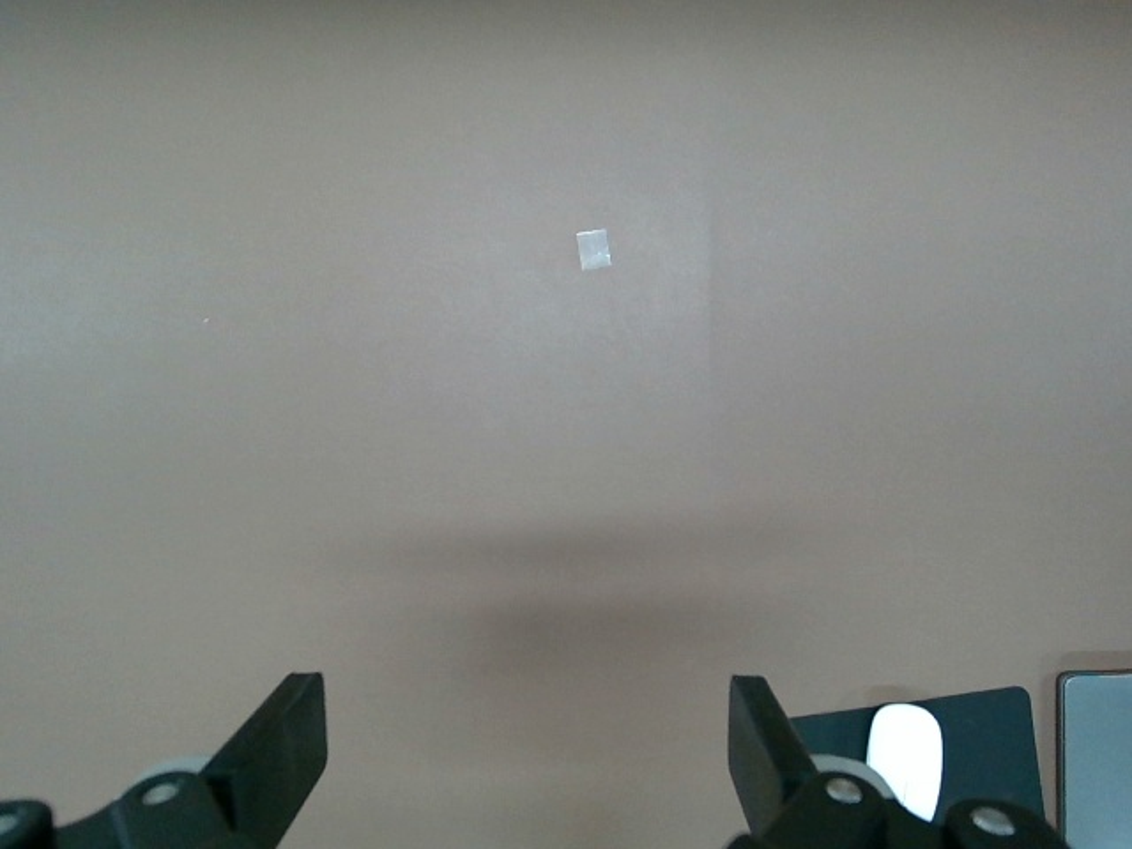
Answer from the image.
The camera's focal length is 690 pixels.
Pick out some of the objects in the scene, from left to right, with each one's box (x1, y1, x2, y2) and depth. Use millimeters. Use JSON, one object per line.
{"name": "small white sticker", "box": [577, 230, 612, 271], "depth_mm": 552}
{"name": "black mouse pad", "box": [791, 686, 1045, 822], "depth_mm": 555}
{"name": "white computer mouse", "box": [867, 704, 943, 821], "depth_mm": 548}

